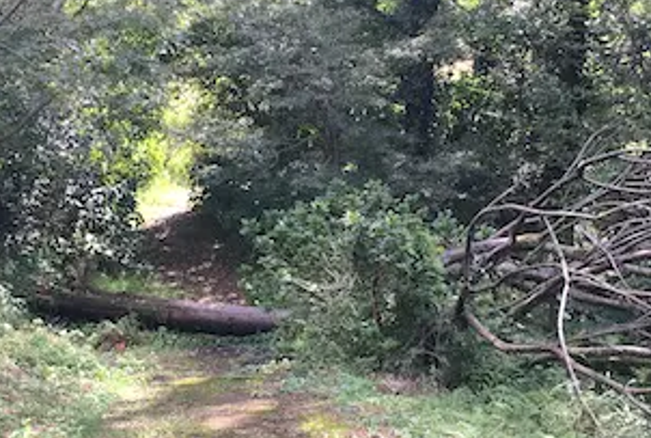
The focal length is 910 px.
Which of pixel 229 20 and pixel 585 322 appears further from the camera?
pixel 229 20

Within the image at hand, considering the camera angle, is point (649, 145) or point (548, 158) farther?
point (548, 158)

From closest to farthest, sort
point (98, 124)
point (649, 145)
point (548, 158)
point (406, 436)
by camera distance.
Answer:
point (406, 436), point (649, 145), point (98, 124), point (548, 158)

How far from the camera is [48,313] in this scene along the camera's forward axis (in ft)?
39.7

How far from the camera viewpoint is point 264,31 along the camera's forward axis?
46.2 ft

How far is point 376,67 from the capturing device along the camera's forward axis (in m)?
14.0

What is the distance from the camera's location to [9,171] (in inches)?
454

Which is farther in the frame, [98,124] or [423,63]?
[423,63]

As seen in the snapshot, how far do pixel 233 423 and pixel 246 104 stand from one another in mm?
9600

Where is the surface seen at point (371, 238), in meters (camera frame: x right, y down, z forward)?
(0.42, 0.18, 8.52)

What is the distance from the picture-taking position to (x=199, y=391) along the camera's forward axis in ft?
27.0

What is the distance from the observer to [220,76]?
50.1ft

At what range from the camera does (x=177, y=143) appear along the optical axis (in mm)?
14096

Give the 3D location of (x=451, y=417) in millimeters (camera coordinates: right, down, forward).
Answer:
(905, 1435, 6753)

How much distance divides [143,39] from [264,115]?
5257 mm

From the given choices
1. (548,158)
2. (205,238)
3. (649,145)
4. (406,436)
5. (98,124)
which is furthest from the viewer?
(205,238)

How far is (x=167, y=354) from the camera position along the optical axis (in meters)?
10.9

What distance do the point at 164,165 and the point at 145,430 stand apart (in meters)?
9.14

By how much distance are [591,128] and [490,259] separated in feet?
16.7

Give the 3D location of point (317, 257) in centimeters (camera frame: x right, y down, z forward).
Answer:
(-9, 41, 965)

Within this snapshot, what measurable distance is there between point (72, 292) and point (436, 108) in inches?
277

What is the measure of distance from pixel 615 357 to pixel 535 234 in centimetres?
182

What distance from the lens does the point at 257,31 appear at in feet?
46.1
